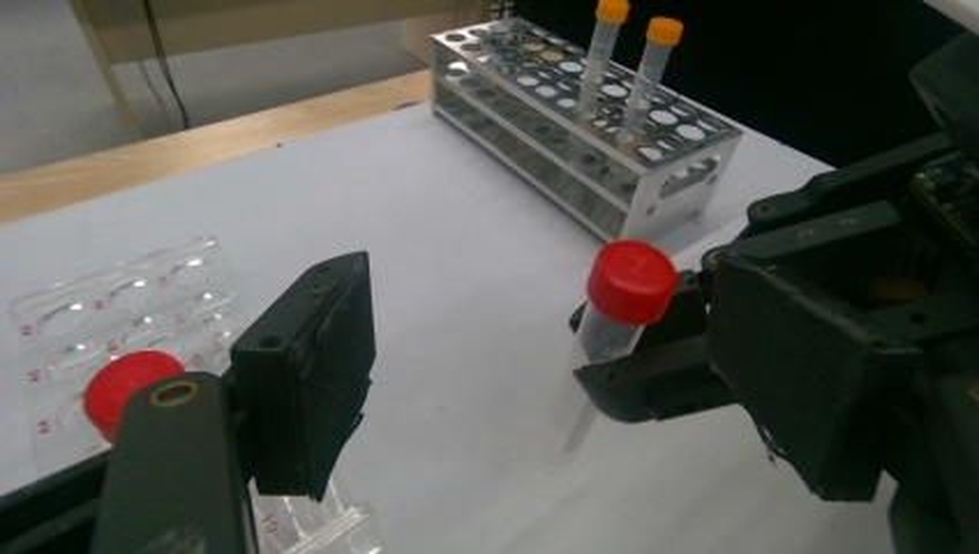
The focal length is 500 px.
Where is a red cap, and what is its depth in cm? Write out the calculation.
Location: (633, 273)
Edges: (593, 263), (667, 301)
Apparent size = sqrt((667 - 593)^2 + (301 - 263)^2) = 83 px
Actual size ≈ 2.0 cm
Depth = focal length * actual size / apparent size = 500 * 2.0 / 83 = 12.0 cm
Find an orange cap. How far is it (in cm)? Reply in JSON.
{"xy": [663, 31], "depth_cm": 31.7}
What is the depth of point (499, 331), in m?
0.298
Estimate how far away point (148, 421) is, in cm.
6.2
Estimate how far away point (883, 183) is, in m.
0.142
